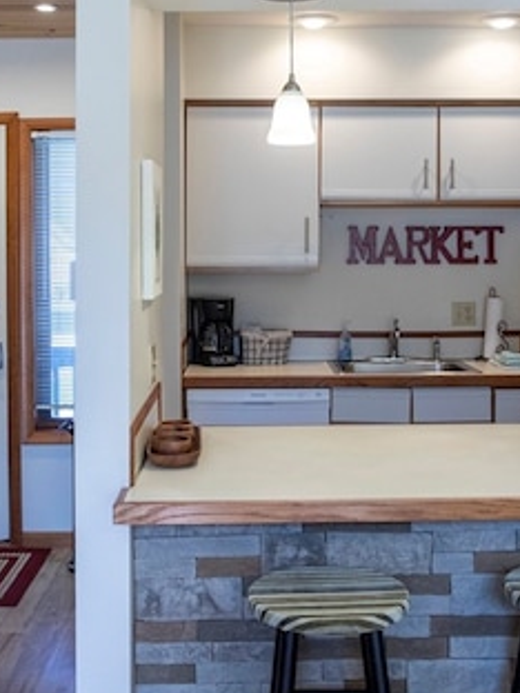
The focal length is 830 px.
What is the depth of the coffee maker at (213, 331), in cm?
387.1
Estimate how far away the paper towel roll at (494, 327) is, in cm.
396.1
